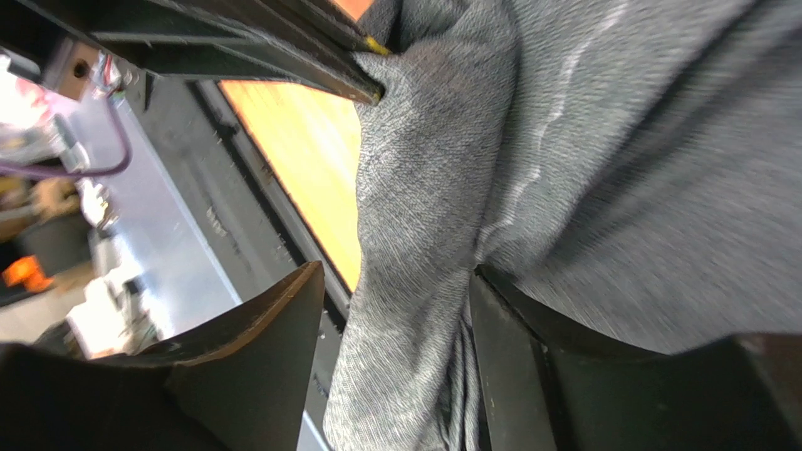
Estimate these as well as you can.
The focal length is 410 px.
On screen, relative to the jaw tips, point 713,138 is higher.
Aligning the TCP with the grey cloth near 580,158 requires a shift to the right.
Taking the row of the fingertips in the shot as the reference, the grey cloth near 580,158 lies above it.
